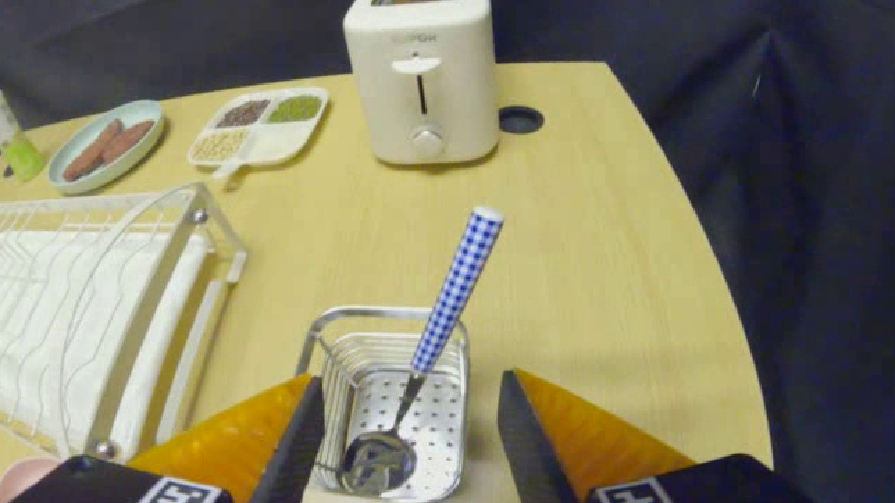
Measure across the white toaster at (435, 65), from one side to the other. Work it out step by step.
Actual size ≈ 11.2 cm
Edge pixels: (354, 74), (494, 59)
Size in the image = √((494 - 354)² + (74 - 59)²) = 141 px
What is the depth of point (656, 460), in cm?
7.9
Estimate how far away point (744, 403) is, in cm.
20.1
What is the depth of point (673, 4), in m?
0.525
